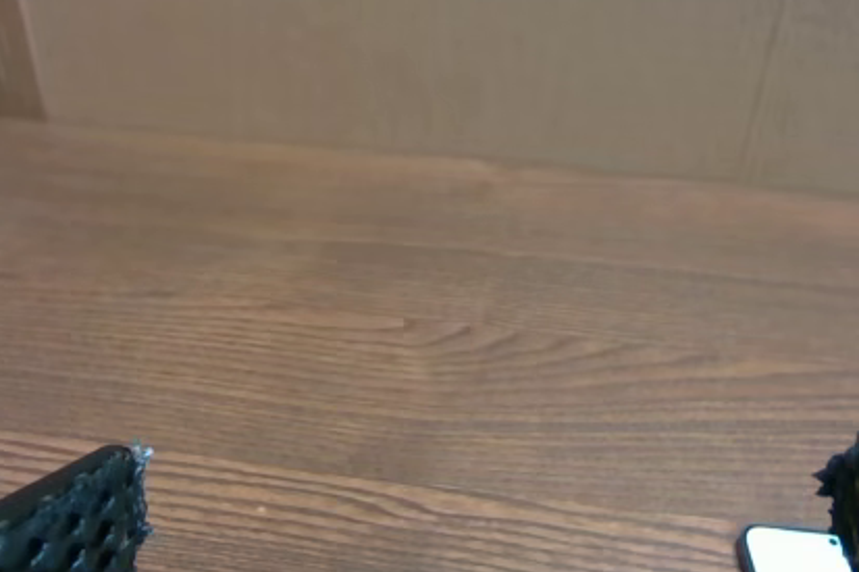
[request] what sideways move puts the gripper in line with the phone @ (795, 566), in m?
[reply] Right by 0.134 m.
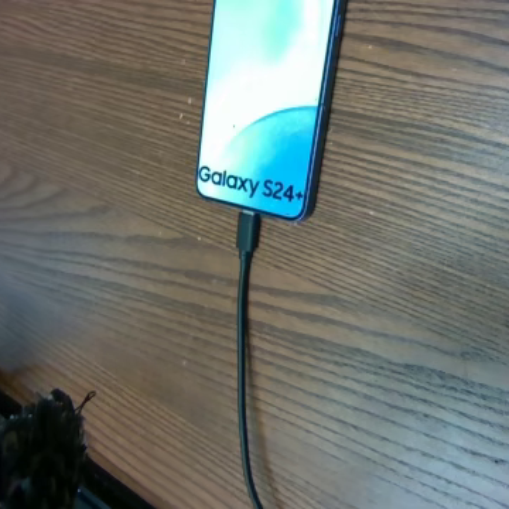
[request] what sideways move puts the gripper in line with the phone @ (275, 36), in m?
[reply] Left by 0.022 m.
